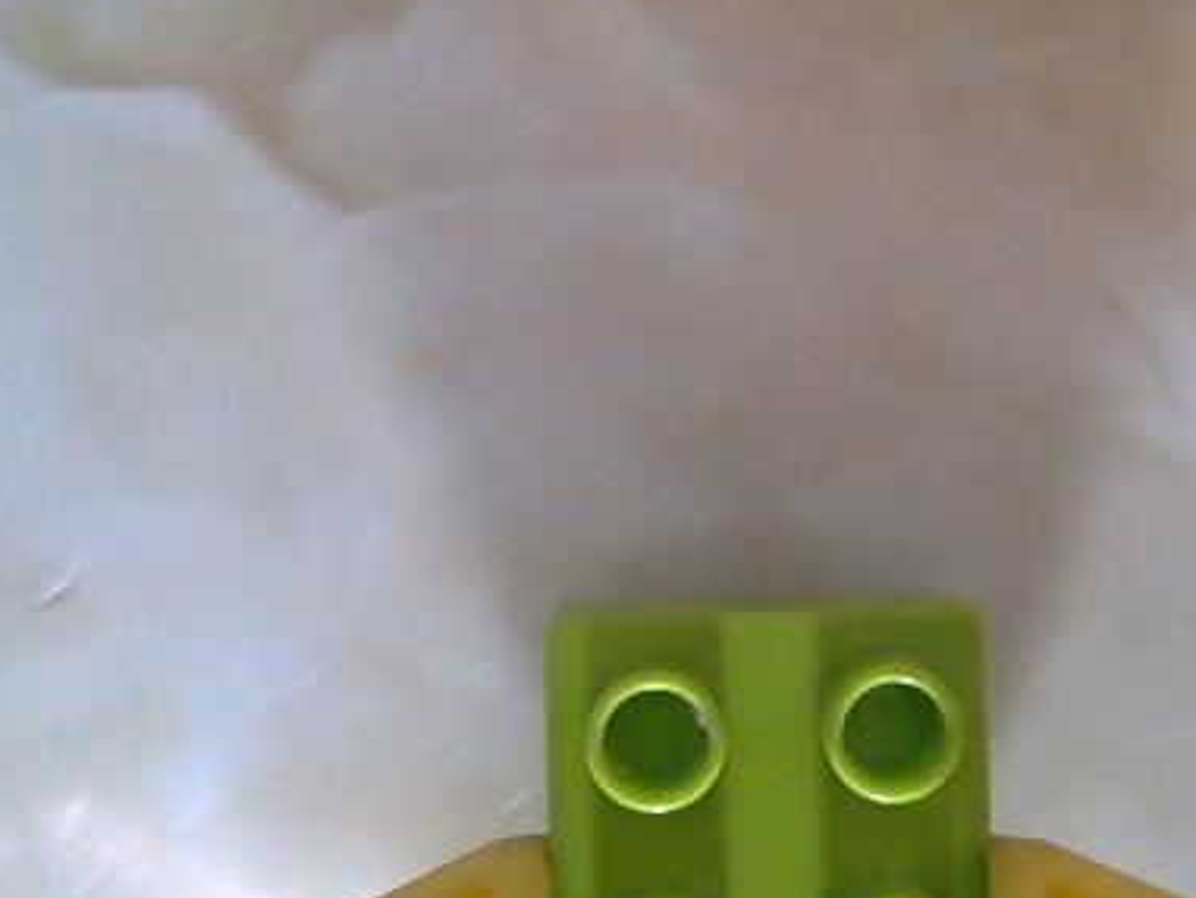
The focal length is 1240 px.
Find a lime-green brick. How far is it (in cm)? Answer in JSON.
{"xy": [767, 773], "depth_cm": 8.4}
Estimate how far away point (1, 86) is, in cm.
10.2
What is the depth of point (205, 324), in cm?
10.1
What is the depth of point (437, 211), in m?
0.101
